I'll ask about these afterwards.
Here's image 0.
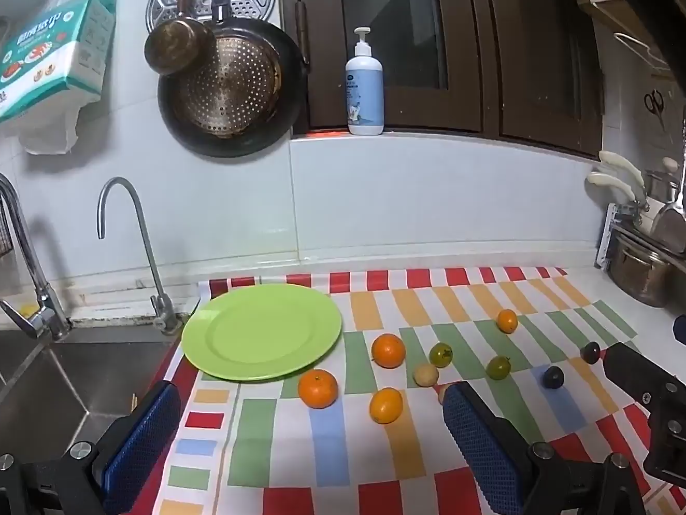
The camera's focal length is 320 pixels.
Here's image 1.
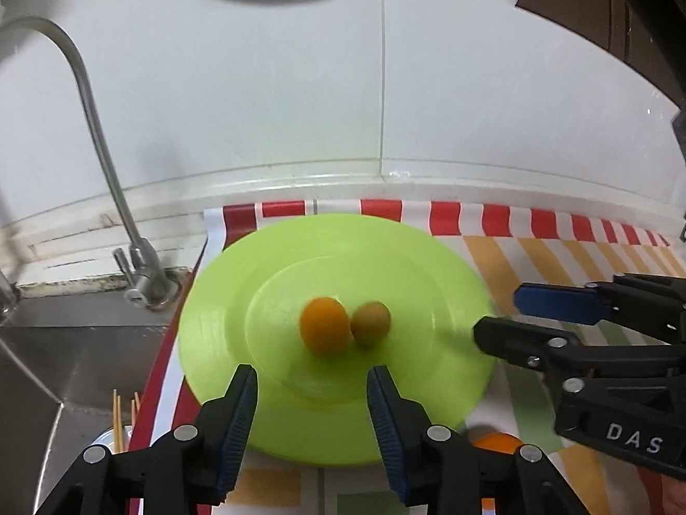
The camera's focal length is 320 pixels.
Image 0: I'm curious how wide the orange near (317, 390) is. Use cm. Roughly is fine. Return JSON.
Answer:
{"answer_cm": 4}
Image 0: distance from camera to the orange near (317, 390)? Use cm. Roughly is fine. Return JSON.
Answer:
{"answer_cm": 30}
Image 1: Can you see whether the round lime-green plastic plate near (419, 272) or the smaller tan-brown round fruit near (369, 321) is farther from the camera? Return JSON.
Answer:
{"answer": "round lime-green plastic plate"}
